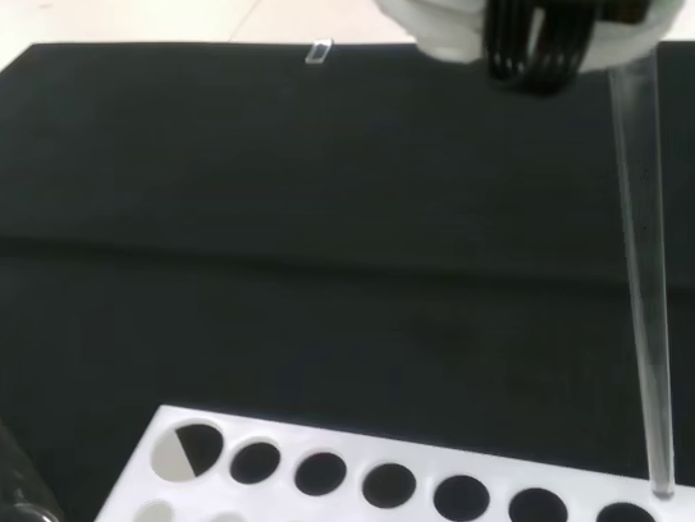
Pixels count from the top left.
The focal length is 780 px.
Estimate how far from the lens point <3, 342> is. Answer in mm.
529 millimeters
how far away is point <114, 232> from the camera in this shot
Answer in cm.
60.7 centimeters
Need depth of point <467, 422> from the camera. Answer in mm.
429 millimeters
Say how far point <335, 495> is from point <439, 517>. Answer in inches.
1.6 inches
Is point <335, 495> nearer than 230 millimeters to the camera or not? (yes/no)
no
